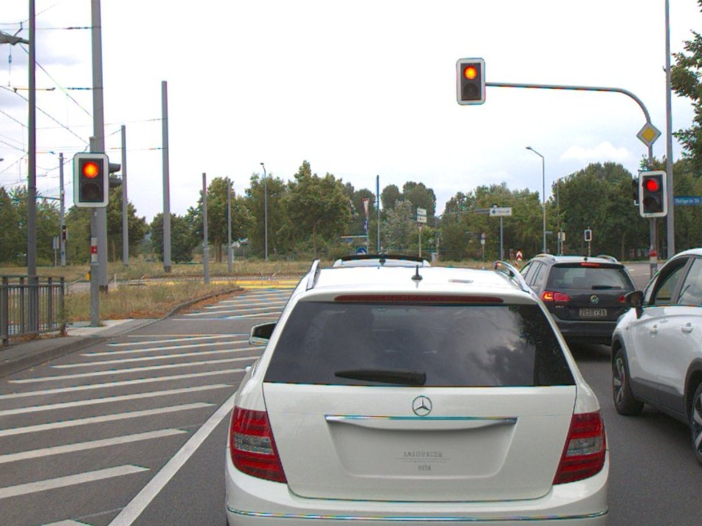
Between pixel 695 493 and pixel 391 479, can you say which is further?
pixel 695 493

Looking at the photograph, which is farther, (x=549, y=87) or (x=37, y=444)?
(x=549, y=87)

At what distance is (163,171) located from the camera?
50.6 meters

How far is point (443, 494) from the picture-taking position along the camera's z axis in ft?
13.9

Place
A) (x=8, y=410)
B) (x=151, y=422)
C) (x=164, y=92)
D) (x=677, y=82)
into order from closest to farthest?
(x=151, y=422) → (x=8, y=410) → (x=677, y=82) → (x=164, y=92)

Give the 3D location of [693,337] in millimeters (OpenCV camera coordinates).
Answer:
(2632, 551, 8142)

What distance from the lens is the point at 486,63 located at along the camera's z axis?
78.6ft

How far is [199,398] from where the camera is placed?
1147 cm

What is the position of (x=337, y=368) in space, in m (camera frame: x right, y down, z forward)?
(-0.05, 0.41, 4.37)

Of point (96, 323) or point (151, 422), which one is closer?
point (151, 422)

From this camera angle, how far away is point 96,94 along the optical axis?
3003 cm

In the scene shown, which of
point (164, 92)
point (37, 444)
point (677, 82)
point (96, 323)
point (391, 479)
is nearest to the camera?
point (391, 479)

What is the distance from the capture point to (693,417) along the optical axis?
804cm

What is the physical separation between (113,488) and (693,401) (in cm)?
432

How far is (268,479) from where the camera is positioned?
4318mm

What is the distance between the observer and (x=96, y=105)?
98.6 feet

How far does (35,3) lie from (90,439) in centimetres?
1023

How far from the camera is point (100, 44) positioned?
30.1 metres

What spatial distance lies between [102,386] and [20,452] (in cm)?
394

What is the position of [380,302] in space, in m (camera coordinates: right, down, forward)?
(0.13, 0.16, 4.53)

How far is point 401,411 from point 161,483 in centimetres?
338

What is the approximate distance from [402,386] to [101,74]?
89.8ft

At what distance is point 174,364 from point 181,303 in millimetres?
11384
